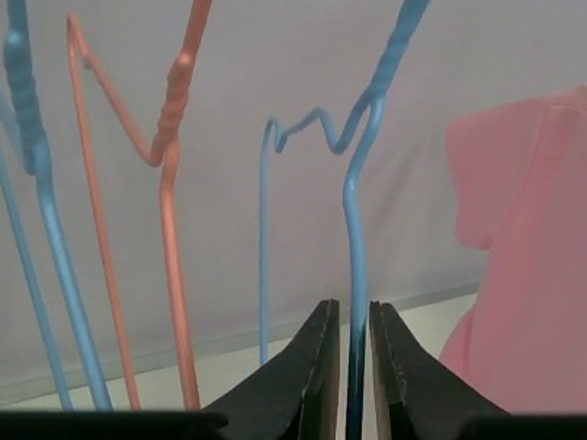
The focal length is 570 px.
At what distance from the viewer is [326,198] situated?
2.044 feet

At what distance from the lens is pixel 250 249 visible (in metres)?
0.64

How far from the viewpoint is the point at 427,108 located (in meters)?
0.58

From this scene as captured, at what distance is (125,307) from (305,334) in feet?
1.81

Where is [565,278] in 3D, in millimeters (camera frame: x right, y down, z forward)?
(218, 46, 430)

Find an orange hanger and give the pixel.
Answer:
(173,135)

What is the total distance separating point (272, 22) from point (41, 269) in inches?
12.36

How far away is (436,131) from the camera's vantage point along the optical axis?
60.9cm

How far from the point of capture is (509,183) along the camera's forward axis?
48.4 cm

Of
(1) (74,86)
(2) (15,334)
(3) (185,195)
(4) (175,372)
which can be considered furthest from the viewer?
(4) (175,372)

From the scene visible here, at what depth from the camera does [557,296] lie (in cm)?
44.1

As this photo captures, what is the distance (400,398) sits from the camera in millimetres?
79

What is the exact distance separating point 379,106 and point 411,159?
0.329 ft

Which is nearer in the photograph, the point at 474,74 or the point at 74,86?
the point at 74,86

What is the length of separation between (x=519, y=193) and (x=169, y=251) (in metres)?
0.34

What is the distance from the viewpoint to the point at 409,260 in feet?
2.52

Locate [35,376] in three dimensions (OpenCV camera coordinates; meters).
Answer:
(-0.285, 0.176, 0.661)

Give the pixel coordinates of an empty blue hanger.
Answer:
[377, 106]

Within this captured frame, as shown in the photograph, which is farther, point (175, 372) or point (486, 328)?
point (175, 372)
